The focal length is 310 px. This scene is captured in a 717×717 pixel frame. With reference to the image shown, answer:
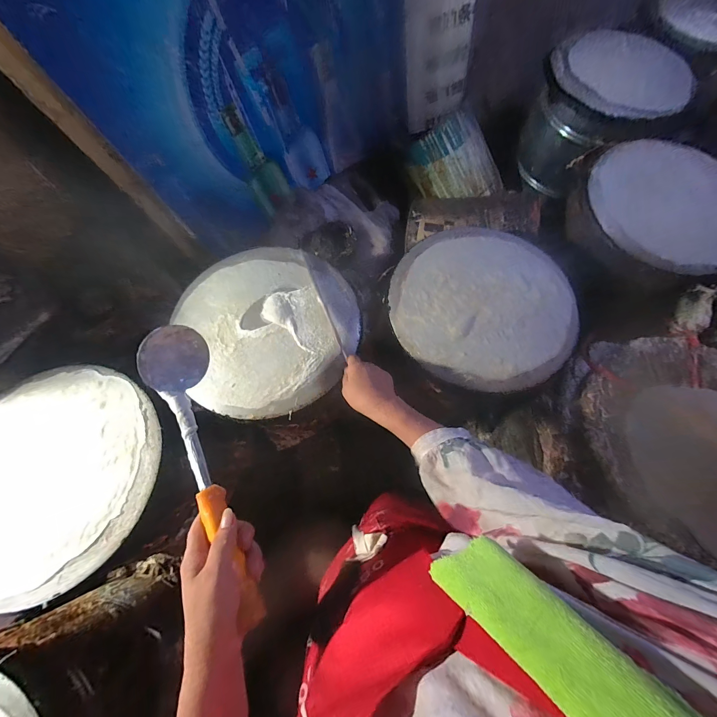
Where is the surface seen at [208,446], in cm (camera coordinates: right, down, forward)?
(-39.4, 23.2, 80.2)

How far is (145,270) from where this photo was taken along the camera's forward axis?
783 mm

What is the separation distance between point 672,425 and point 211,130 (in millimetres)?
1115

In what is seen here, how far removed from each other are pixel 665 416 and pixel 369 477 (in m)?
1.026

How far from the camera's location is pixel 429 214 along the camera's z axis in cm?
84.0

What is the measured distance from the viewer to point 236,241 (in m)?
0.826

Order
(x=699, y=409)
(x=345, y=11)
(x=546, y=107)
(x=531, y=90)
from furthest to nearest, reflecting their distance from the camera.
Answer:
(x=531, y=90) → (x=546, y=107) → (x=345, y=11) → (x=699, y=409)

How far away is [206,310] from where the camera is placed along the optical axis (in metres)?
0.617

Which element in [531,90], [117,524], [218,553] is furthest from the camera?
[531,90]

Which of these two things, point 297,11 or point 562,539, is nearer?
point 562,539

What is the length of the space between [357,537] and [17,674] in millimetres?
534

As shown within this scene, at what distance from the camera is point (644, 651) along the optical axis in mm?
156

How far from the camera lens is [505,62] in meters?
1.035

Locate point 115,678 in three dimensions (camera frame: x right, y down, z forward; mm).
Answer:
(-430, 567, 541)

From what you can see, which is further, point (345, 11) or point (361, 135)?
point (361, 135)

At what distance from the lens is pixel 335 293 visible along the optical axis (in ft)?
2.074

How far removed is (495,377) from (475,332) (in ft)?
0.309

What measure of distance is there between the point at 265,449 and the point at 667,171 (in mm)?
1419

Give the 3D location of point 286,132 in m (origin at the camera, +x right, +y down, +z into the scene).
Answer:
(-0.183, -0.571, 0.770)

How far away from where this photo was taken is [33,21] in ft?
1.359

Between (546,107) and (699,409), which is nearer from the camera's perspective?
(699,409)

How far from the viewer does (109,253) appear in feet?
2.313

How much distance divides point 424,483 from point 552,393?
1.515 feet
